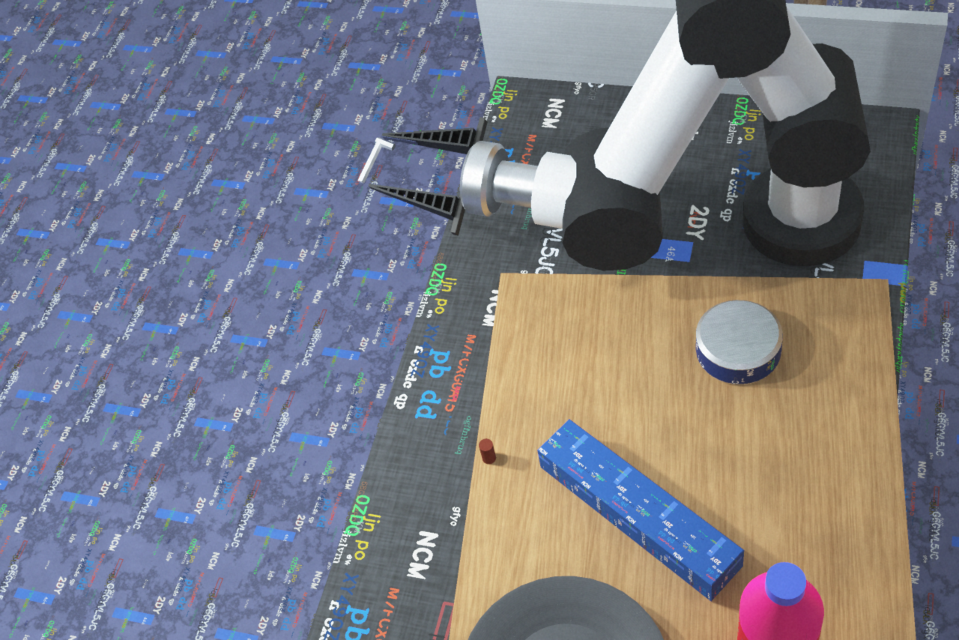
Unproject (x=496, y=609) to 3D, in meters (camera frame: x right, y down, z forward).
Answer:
(0.015, 0.261, 1.147)

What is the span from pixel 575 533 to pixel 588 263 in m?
0.261

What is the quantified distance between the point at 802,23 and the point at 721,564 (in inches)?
24.54

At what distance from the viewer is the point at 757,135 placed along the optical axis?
146.6 cm

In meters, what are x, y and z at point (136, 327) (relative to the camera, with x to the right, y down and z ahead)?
(-0.596, 0.012, 2.214)

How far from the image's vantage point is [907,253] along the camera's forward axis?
134.1 cm

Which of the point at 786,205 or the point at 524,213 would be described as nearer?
the point at 786,205

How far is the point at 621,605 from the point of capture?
113.5 centimetres

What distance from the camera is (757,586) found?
3.272 ft

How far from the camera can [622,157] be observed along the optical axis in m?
1.190

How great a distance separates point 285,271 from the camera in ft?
7.358

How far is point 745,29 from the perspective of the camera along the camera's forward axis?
1099 mm

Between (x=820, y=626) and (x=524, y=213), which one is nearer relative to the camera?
(x=820, y=626)

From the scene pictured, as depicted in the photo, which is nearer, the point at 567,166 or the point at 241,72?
the point at 567,166

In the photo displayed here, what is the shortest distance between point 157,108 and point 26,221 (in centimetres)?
34.6

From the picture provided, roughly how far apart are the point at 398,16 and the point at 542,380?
148.4 centimetres

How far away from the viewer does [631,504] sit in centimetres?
117.0
